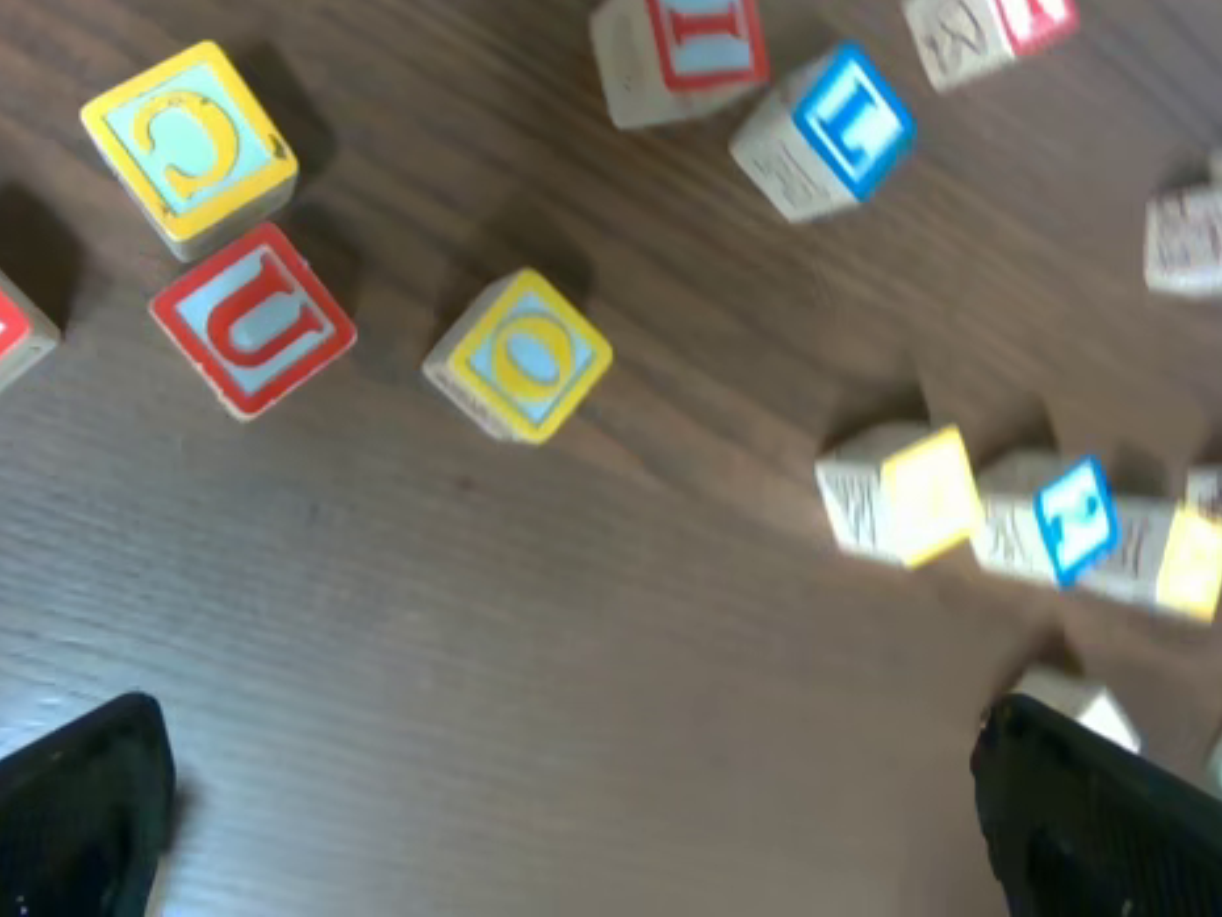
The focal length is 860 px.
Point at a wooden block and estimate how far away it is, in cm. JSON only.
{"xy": [195, 151], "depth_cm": 16.7}
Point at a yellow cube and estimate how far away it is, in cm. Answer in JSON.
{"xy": [521, 356], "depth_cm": 19.2}
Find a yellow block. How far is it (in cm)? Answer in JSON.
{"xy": [936, 513], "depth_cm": 23.6}
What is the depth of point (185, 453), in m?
0.197
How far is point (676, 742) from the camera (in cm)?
24.7
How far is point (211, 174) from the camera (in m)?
0.168
